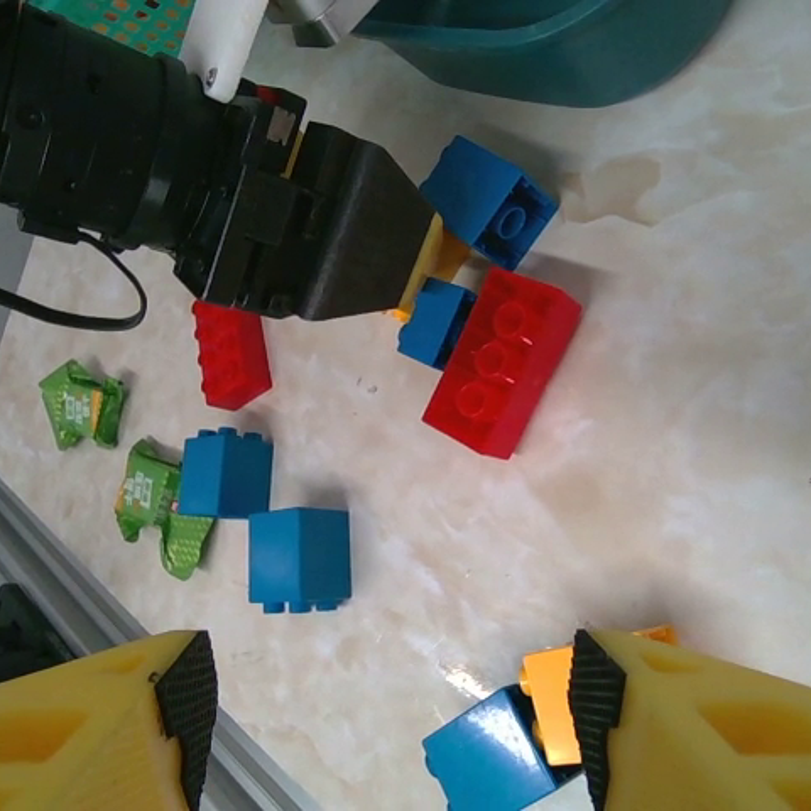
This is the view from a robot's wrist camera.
To center the blue lego at x=482, y=759 on the tool axis, the gripper moves 2.8 centimetres right and 11.6 centimetres down.
Seen from the camera, the blue lego at x=482, y=759 lies at a depth of 20.7 centimetres.
